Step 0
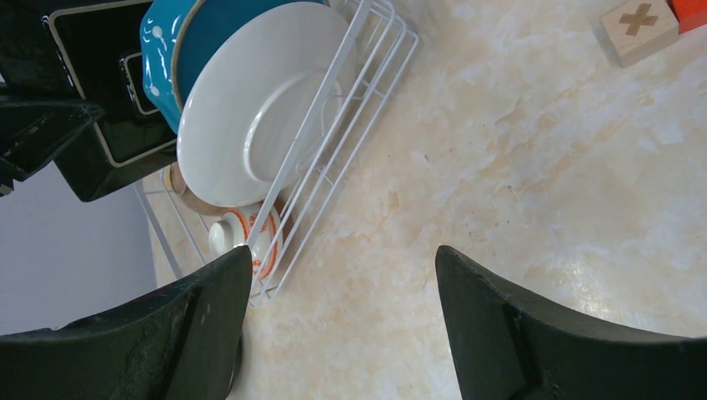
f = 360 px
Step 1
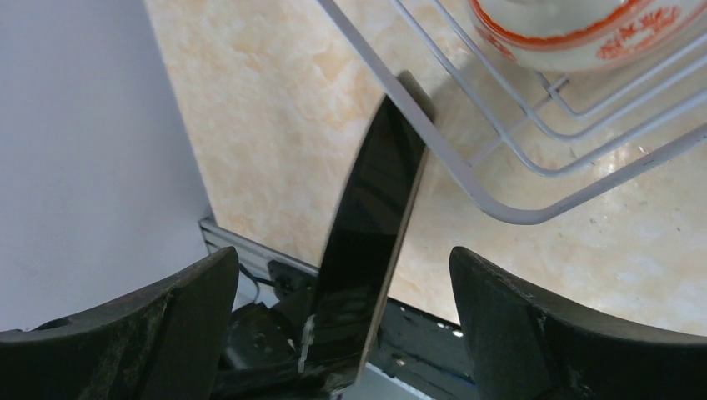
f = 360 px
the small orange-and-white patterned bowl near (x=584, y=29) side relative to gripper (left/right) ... right
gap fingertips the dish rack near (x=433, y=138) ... 6 centimeters
